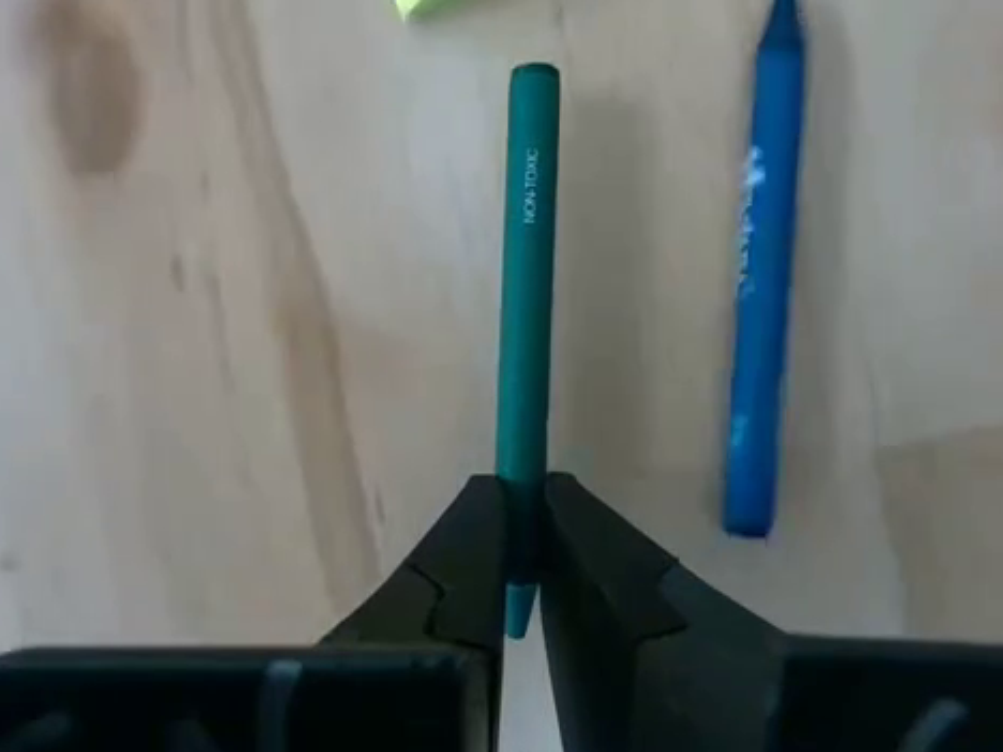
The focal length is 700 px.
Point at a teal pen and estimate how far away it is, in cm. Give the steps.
Position in the image: (534, 84)
Opposite edges: (513, 637), (536, 65)
Apparent size = √((536 − 513)² + (637 − 65)²) = 572 px
Actual size ≈ 8.1 cm
Depth = focal length × actual size ÷ apparent size = 700 × 8.1 ÷ 572 = 9.9 cm
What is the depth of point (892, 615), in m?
0.113
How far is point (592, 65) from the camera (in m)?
0.115
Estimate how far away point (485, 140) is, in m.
0.117
